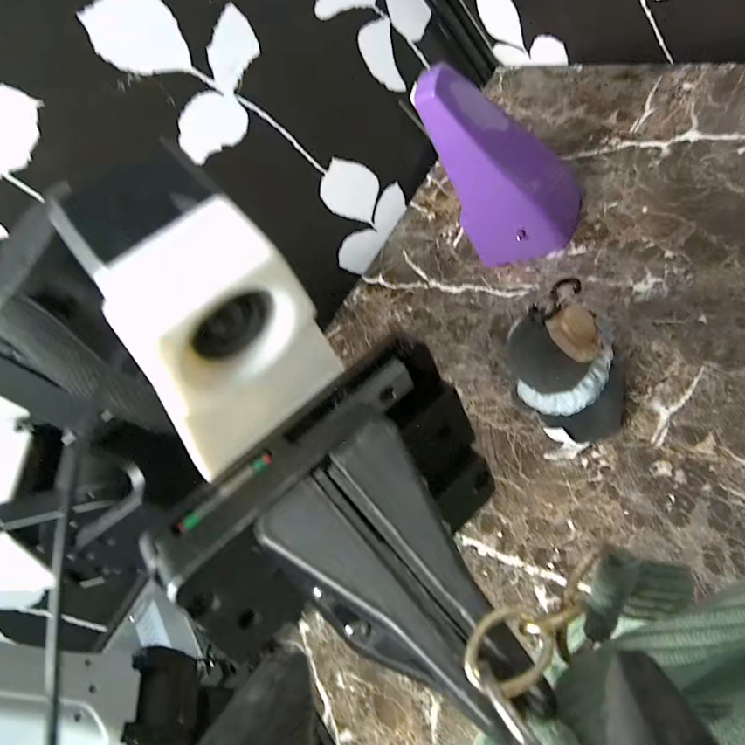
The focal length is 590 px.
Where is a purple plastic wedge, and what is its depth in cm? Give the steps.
Position in the image: (512, 180)
Edges: (472, 84), (539, 256)
Apparent size = √((539 − 472)² + (256 − 84)²) = 185 px
Physical size ≈ 17.1 cm
Distance from the camera = focal length × physical size / apparent size = 590 × 17.1 / 185 = 54.5 cm
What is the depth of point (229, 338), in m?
0.122
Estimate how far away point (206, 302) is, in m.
0.110
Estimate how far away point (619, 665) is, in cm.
8.8
